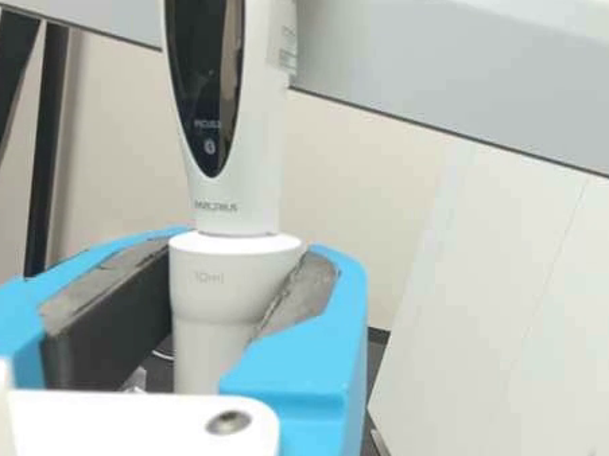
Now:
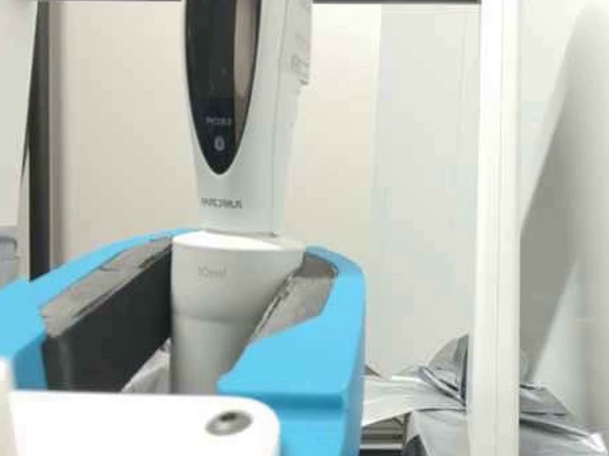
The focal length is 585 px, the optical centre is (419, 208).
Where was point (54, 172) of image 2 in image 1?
[84, 36]
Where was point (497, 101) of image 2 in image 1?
out of view
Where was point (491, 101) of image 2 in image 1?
out of view
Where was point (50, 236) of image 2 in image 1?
[73, 104]
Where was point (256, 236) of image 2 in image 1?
moved
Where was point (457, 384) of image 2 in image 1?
out of view
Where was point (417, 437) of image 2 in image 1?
out of view
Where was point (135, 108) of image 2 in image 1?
out of view
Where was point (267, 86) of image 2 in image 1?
moved
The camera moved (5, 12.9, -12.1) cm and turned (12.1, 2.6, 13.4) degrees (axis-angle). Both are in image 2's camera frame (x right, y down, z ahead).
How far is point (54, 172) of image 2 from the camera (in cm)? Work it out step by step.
Match in image 1: (84, 36)
Lens distortion: too large to triangulate
Estimated depth ≈ 109.9 cm
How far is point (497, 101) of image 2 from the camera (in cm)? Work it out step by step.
Match in image 1: out of view, so can't triangulate
Estimated depth ≈ 28.4 cm
